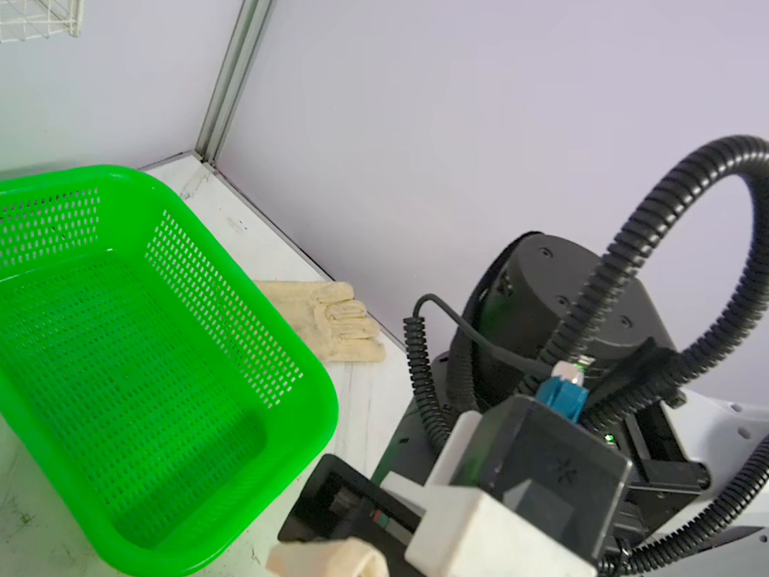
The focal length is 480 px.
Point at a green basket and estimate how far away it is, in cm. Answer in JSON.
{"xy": [104, 378], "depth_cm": 49.1}
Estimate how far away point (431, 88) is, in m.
0.63
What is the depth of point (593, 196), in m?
0.60
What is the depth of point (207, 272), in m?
0.55
